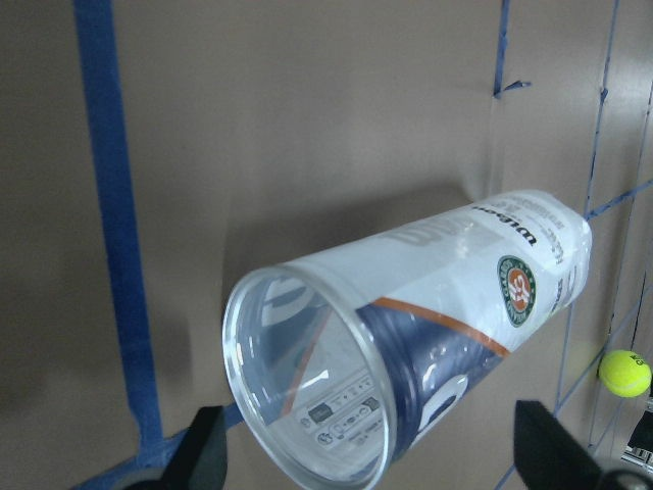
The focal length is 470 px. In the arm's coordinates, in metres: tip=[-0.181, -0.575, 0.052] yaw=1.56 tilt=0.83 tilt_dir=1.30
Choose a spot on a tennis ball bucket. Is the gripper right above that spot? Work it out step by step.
Tennis ball bucket: at (357, 341)
Spot straight below the gripper: (297, 378)
Error right in the picture ≈ -0.018 m (as if seen from straight overhead; perspective puts the point's pixel right of the landing spot)
Error up in the picture ≈ 0.040 m
Picture right, in the arm's axes = (cos(yaw), sin(yaw)) = (cos(1.56), sin(1.56)) = (0.011, 1.000)
Picture up, in the arm's axes = (-sin(yaw), cos(yaw)) = (-1.000, 0.011)
Move = error right · picture right + error up · picture up = -0.018 · (0.011, 1.000) + 0.040 · (-1.000, 0.011) = (-0.040, -0.018) m
Target = tip + move = (-0.181, -0.575) + (-0.040, -0.018) = (-0.221, -0.593) m
Length of the move = √((-0.040)² + (-0.018)²) = 0.044 m
Lined up (within 0.02 m)? 0.044 ≥ 0.02, so no
